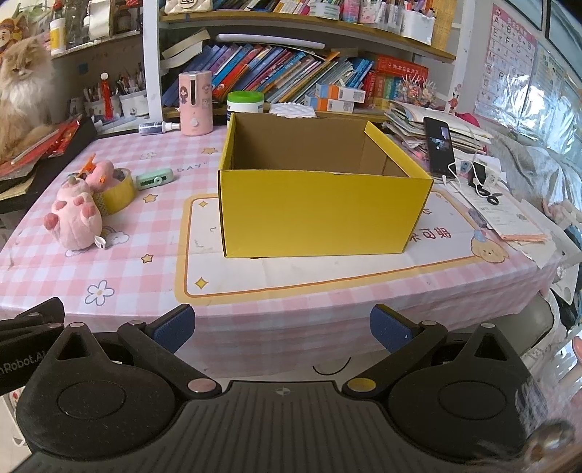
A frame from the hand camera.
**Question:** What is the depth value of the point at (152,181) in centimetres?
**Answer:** about 43 cm

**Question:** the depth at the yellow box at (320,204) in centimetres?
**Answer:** about 28 cm

